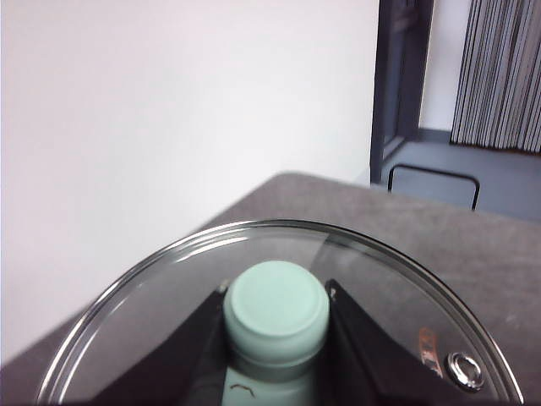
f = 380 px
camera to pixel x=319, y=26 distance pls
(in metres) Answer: about 0.981 metres
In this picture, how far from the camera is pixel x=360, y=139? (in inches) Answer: about 56.3 inches
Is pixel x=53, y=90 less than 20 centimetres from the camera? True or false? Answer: false
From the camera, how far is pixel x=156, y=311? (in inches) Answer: about 6.1 inches
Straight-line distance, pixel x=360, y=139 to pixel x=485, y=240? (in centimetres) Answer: about 81.7 centimetres
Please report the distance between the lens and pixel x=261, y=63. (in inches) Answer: about 32.0 inches
